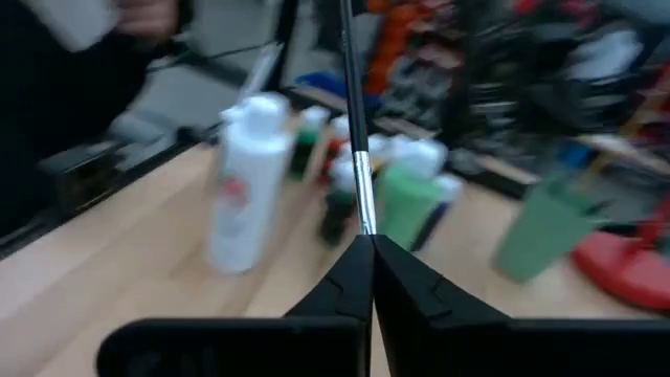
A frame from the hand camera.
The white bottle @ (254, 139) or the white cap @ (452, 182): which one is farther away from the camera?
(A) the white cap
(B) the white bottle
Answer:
A
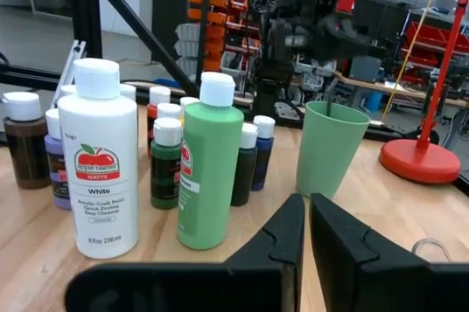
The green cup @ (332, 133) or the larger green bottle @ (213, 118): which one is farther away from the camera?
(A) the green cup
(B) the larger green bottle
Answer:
A
